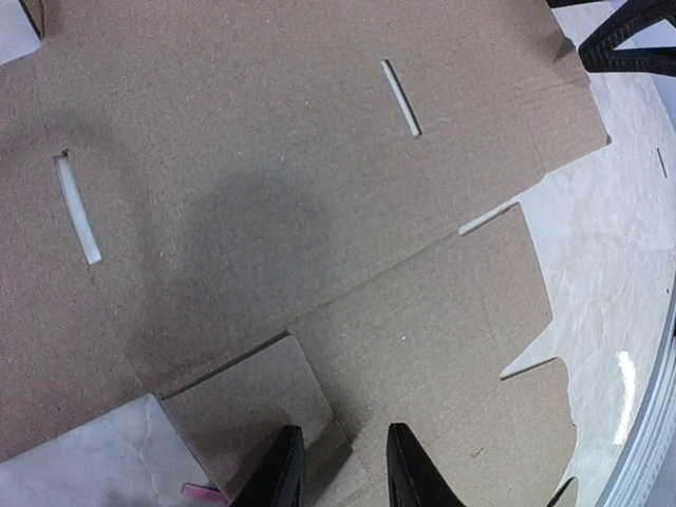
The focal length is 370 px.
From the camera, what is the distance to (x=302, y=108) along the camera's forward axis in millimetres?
89

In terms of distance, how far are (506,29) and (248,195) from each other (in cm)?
12.8

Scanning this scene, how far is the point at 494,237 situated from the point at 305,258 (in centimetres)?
6.5

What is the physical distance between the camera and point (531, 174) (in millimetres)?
125

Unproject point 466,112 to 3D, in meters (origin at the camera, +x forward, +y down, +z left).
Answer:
(0.110, -0.046, -0.041)

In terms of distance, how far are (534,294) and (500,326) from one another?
2.3cm

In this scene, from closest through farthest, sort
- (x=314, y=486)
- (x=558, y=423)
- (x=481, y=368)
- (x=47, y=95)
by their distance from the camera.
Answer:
(x=47, y=95) < (x=314, y=486) < (x=481, y=368) < (x=558, y=423)

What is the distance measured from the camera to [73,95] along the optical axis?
0.213 feet

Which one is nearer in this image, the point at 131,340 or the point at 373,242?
the point at 131,340

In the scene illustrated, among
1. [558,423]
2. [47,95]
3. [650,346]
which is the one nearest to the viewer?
[47,95]

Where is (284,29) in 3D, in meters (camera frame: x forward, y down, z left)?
(0.087, -0.060, 0.015)

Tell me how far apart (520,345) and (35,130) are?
158 millimetres

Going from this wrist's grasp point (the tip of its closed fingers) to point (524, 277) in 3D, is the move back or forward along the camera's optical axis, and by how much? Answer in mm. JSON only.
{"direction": "forward", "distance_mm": 28}

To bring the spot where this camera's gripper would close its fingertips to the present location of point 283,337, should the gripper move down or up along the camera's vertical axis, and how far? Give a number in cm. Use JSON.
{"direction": "up", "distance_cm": 3.1}

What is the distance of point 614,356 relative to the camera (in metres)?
0.159

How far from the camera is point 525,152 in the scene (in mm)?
123

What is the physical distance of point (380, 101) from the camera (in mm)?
98

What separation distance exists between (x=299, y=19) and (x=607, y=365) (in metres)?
0.207

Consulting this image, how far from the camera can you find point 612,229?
157 millimetres

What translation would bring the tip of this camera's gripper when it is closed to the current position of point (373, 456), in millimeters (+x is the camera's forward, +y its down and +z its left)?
(0, 6, -8)

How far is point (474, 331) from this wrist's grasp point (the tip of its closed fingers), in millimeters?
52

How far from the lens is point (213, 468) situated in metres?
0.077

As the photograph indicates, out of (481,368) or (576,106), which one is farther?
(576,106)

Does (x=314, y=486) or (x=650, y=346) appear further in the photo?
(x=650, y=346)

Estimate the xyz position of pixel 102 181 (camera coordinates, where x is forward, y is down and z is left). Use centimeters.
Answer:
(6.9, -1.6, 5.1)

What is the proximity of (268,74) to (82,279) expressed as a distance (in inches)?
2.57

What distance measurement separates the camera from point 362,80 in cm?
9.6
